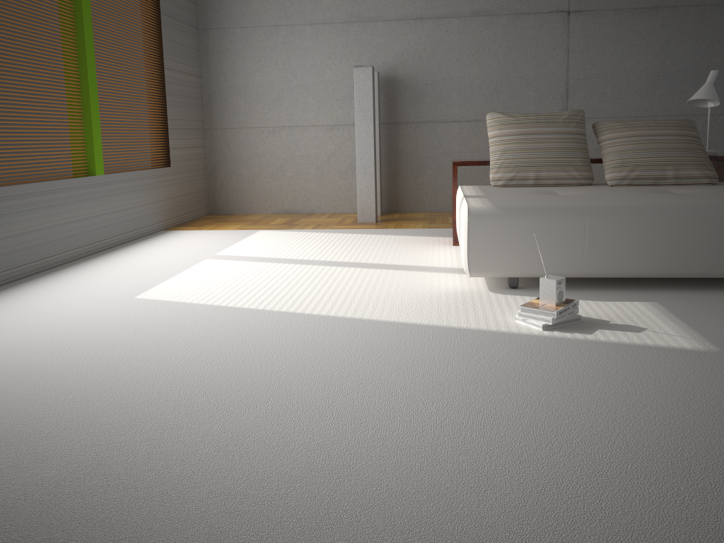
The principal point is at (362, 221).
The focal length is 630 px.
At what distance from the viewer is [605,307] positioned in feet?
11.0

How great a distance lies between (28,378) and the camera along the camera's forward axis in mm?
2537

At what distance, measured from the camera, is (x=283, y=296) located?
3755mm

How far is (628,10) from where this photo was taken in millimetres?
7124

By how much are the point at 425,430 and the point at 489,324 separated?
3.91ft

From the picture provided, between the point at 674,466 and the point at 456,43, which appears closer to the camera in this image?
the point at 674,466

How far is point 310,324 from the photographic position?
3.18 metres

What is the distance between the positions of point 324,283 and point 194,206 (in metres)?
3.97

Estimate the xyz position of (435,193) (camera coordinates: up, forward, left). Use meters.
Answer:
(0.35, 7.67, -0.90)

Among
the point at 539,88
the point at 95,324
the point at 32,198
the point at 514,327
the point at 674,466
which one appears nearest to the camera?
the point at 674,466

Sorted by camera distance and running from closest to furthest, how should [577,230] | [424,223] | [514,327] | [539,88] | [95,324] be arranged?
1. [514,327]
2. [95,324]
3. [577,230]
4. [424,223]
5. [539,88]

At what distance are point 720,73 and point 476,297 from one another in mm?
5307

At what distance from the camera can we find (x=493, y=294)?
3.68 m

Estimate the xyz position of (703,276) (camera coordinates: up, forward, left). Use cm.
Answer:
(-32, 360, -196)

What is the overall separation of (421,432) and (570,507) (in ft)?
1.77

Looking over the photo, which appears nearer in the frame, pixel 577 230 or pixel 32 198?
pixel 577 230

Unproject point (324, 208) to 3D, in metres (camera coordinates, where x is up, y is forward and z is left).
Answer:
(0.16, 7.86, 0.47)

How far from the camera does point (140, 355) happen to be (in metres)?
2.77

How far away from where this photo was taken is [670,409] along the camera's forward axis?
2.11 metres

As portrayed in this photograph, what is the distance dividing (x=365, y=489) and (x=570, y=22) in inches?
266

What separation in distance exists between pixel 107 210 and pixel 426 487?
4671 mm

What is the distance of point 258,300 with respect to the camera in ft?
12.1

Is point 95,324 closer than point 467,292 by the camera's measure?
Yes
